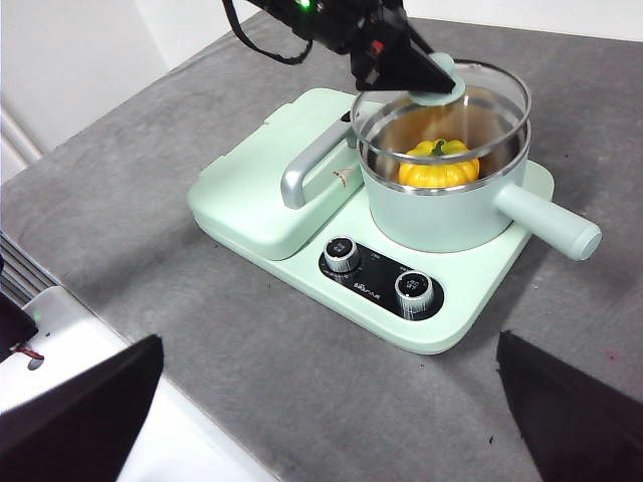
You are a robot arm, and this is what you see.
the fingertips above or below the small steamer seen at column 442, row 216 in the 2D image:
below
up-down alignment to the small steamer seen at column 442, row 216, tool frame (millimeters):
down: 54
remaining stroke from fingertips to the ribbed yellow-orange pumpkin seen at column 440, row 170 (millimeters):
294
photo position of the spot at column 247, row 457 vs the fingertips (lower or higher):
lower
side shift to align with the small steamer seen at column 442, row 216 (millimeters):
right: 100
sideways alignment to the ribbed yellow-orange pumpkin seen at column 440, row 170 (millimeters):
right: 98
